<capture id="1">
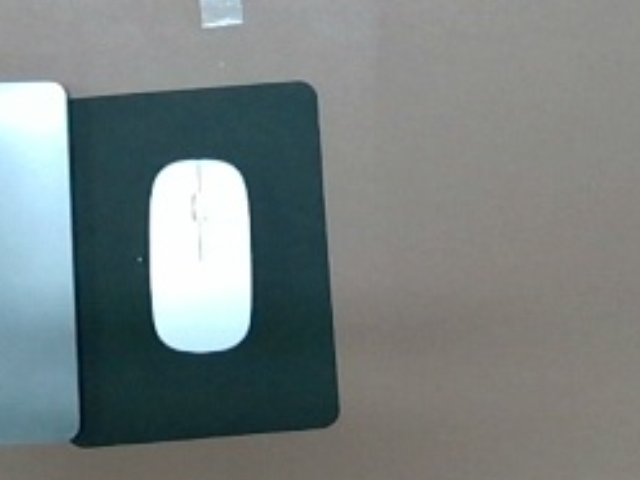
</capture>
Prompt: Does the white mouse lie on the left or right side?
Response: left

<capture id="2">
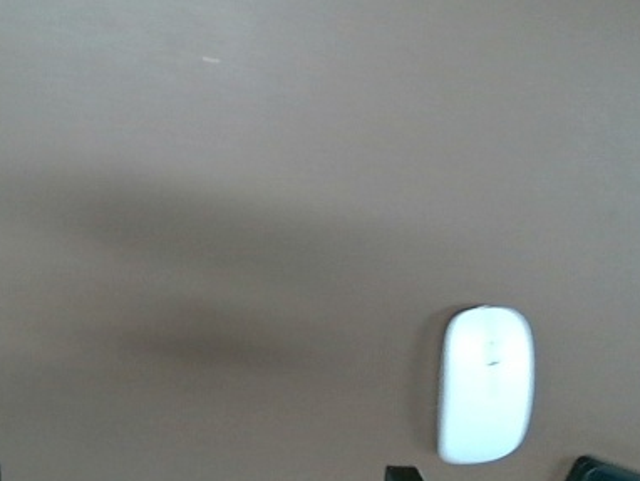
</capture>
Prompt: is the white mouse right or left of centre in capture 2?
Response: right

